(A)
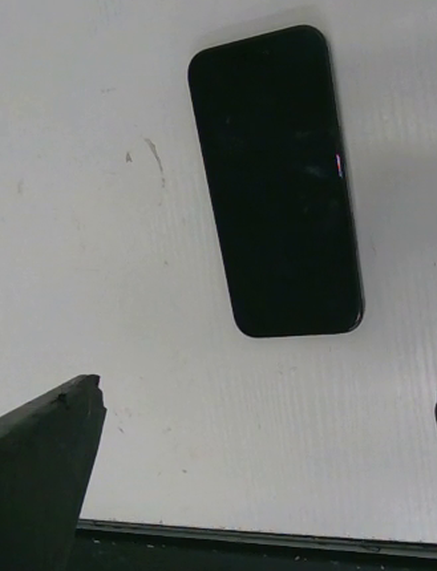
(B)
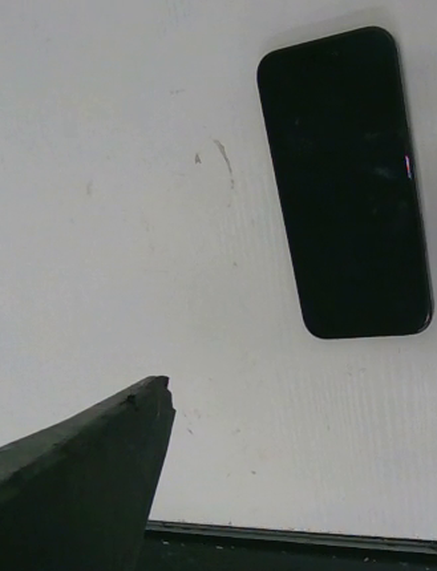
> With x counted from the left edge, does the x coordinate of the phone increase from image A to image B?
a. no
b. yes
b.
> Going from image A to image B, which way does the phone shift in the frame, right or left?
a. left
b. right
b.
